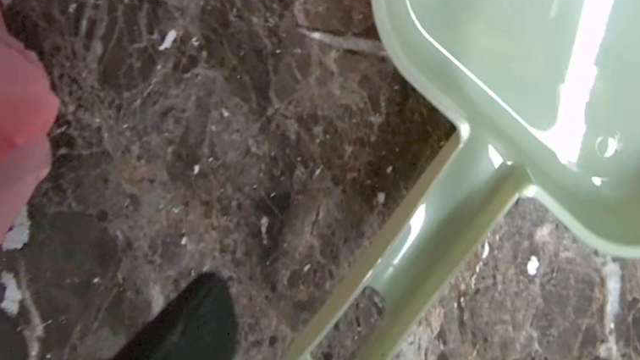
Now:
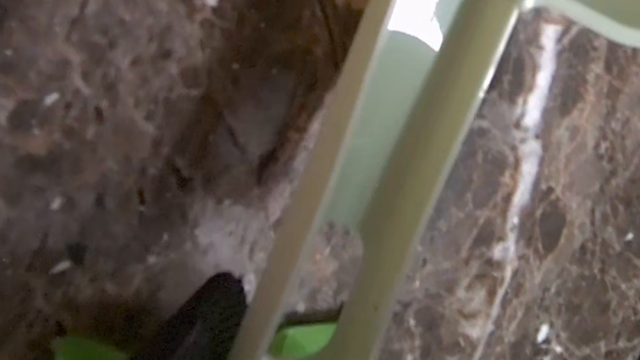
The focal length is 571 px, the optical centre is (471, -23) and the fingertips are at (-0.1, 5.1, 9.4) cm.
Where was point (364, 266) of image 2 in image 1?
out of view
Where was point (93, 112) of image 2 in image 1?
[328, 273]
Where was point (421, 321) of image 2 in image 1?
out of view
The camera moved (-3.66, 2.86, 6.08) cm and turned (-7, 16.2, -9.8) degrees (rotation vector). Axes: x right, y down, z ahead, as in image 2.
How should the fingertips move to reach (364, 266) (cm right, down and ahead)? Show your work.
In image 1: out of view, so can't triangulate
Depth by eye ≈ 10.8 cm
Right of the camera ≈ -2.0 cm
Down from the camera ≈ 5.1 cm
Offset = (right, down, depth) - fingertips = (-2.0, 5.1, 10.8) - (-0.1, 5.1, 9.4) = (-1.9, 0.0, 1.4) cm
Between the fingers? maybe
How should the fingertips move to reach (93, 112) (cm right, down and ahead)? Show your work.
In image 1: (328, 273)
Lens distortion: small, but non-square pixels can throw off triangulation
Depth by eye ≈ 9.7 cm
Right of the camera ≈ -6.4 cm
Down from the camera ≈ 2.1 cm
Offset = (right, down, depth) - fingertips = (-6.4, 2.1, 9.7) - (-0.1, 5.1, 9.4) = (-6.3, -3.0, 0.3) cm
Between the fingers? no
